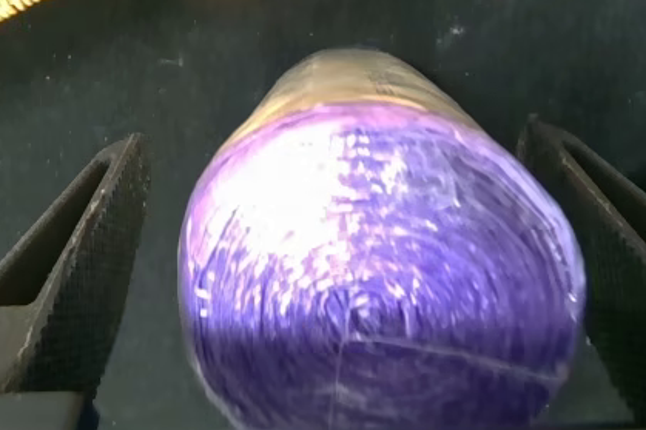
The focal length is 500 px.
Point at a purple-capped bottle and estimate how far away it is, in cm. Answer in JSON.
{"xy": [380, 270], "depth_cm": 6.4}
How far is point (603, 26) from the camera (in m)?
0.158
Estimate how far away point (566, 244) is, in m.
0.066
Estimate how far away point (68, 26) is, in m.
0.171
